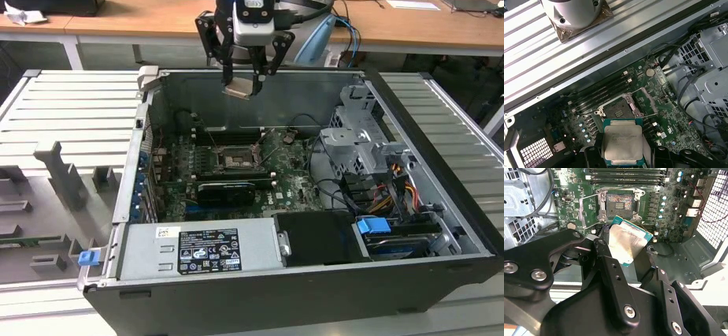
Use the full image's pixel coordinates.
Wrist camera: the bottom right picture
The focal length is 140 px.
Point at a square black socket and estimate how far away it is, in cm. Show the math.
Position in the image: (619, 203)
Endpoints: (606, 206), (634, 206)
Apparent size = 634 - 606 = 28 px
Physical size ~ 6.1 cm
Depth = focal length * physical size / apparent size = 140 * 6.1 / 28 = 30.5 cm
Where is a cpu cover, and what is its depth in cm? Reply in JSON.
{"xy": [581, 209], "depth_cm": 30.6}
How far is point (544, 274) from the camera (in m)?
0.062
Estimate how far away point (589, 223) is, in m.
0.329
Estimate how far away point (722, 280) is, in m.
0.225
